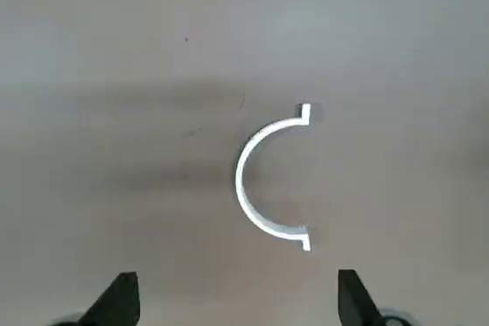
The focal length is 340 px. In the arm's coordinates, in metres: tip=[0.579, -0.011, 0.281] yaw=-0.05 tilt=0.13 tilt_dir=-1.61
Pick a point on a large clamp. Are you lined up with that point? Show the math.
Large clamp: at (241, 176)
Going straight down, the gripper lands at: (253, 142)
Error right in the picture: about -0.017 m
Error up in the picture: about -0.044 m
Picture right, in the arm's axes = (cos(yaw), sin(yaw)) = (cos(-0.05), sin(-0.05)) = (0.999, -0.050)
Picture up, in the arm's axes = (-sin(yaw), cos(yaw)) = (0.050, 0.999)
Move = error right * picture right + error up * picture up = -0.017 * (0.999, -0.050) + (-0.044) * (0.050, 0.999) = (-0.019, -0.043) m
Target = tip + move = (0.579, -0.011) + (-0.019, -0.043) = (0.560, -0.054) m
Distance to move = sqrt((-0.019)^2 + (-0.043)^2) = 0.047 m
Lined up (within 0.02 m)? 0.047 >= 0.02, so no
